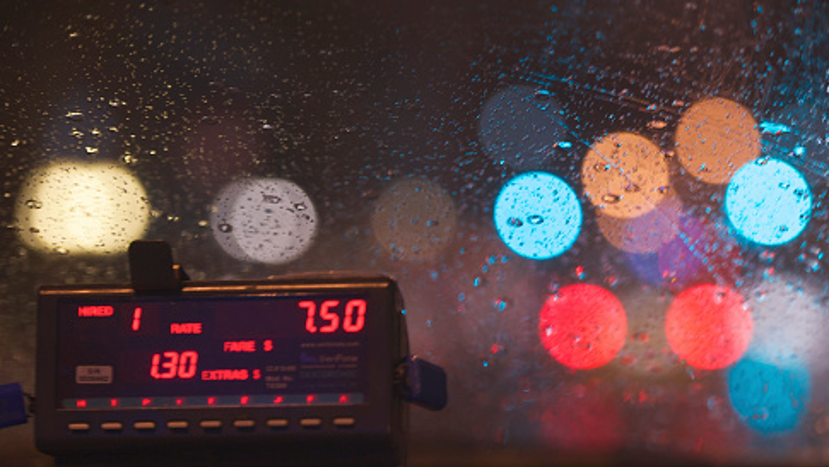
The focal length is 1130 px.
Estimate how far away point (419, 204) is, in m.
0.704
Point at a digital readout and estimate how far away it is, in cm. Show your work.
Position in the image: (214, 353)
Edge pixels: (60, 356), (368, 346)
Apparent size = sqrt((368 - 60)^2 + (356 - 346)^2) = 308 px
Real size: about 14.6 cm
Depth = focal length * real size / apparent size = 1130 * 14.6 / 308 = 53.6 cm
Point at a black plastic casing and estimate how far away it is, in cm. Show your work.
Position in the image: (233, 445)
Edge pixels: (38, 418), (404, 411)
Apparent size = sqrt((404 - 38)^2 + (418 - 411)^2) = 366 px
Real size: about 17.6 cm
Depth = focal length * real size / apparent size = 1130 * 17.6 / 366 = 54.3 cm
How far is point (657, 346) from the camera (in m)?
0.700
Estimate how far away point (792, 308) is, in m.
0.703
